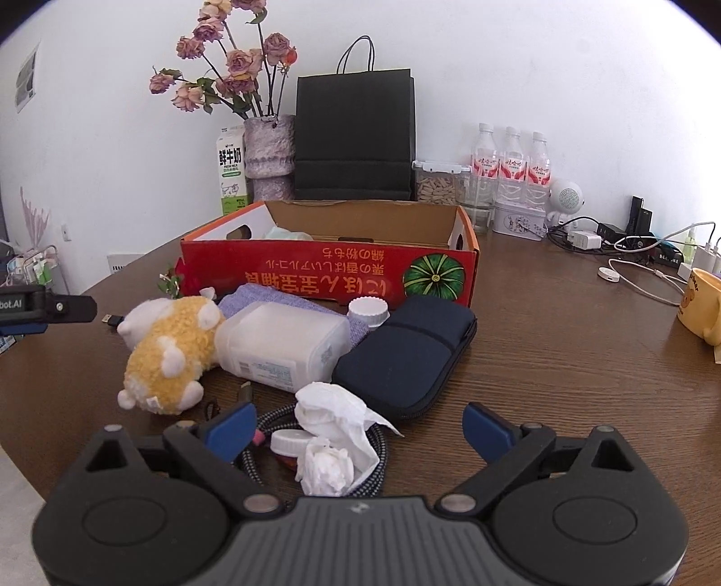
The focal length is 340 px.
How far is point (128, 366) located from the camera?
0.197 meters

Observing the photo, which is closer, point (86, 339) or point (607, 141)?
point (86, 339)

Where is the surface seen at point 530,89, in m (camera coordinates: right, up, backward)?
(0.382, 0.535, -0.549)

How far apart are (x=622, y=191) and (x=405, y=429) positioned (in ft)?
2.723

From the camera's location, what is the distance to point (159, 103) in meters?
0.750

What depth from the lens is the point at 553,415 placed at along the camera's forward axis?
0.701ft

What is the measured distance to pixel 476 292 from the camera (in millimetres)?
387

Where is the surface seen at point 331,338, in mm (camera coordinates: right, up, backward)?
(-21, -9, -231)

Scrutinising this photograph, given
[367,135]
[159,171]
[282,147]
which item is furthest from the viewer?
[159,171]

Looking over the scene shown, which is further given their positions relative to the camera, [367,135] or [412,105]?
[367,135]

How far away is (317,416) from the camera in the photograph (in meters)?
0.180

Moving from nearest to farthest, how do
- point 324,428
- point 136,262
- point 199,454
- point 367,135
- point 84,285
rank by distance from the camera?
1. point 199,454
2. point 324,428
3. point 136,262
4. point 367,135
5. point 84,285

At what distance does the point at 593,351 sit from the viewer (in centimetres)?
27.8

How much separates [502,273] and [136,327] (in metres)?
0.447

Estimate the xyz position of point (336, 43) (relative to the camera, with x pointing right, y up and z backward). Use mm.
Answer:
(-60, 678, -592)

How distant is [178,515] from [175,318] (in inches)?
8.38

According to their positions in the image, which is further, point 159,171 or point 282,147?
point 159,171

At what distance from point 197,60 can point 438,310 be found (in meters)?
1.011

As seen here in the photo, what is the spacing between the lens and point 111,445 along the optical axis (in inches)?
2.60

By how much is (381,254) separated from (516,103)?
610mm

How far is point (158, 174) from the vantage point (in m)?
0.882

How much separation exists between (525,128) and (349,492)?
0.794 metres

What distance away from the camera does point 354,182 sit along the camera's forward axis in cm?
66.7
